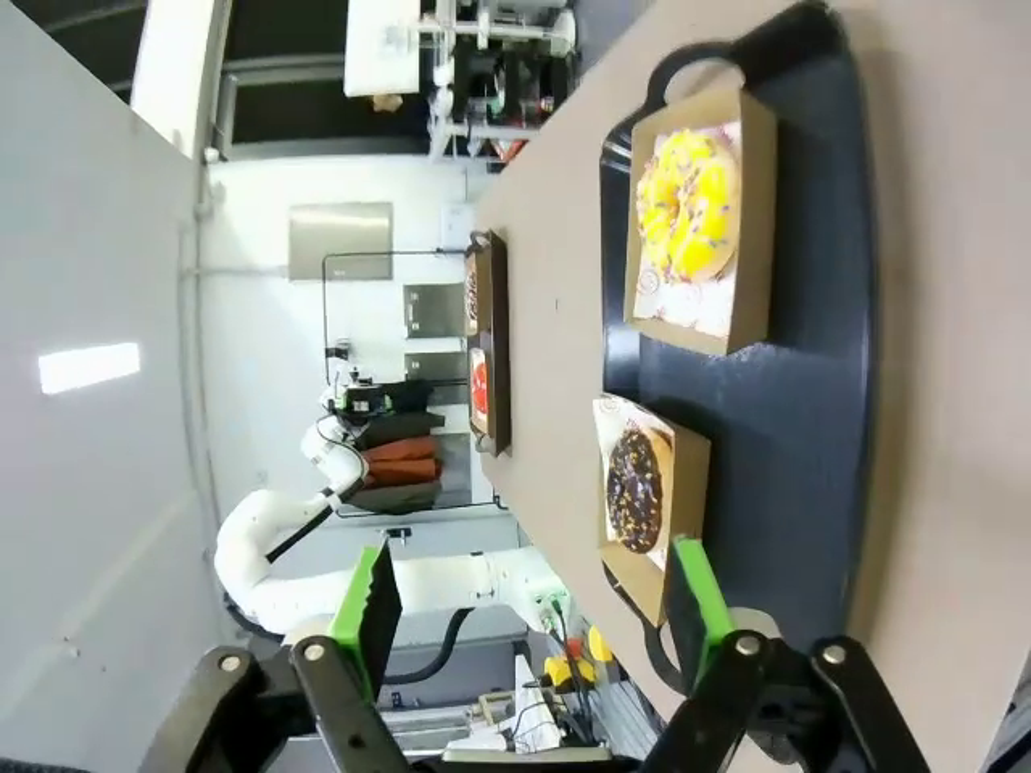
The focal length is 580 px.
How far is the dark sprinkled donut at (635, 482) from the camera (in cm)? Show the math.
True size ≈ 9.2 cm
Edges: (633, 429), (633, 551)
Size in the image = 551 − 429 = 122 px
Depth = focal length × true size / size in the image = 580 × 9.2 / 122 = 43.7 cm
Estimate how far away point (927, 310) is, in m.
0.20
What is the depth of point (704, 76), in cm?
33.0
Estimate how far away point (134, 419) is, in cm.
268.5
